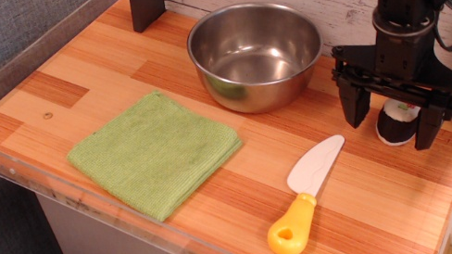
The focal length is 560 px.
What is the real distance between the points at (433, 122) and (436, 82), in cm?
3.1
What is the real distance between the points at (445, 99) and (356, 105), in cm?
6.9
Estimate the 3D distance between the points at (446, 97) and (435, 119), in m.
0.017
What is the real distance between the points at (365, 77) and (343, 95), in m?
0.022
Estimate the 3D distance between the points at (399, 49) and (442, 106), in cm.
5.2
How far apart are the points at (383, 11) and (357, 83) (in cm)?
7.1
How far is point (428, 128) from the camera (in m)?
0.409
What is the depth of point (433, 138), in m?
0.416
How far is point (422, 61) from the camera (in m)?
0.402
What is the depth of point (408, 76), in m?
0.389
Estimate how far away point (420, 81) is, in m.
0.391
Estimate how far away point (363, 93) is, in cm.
44.5
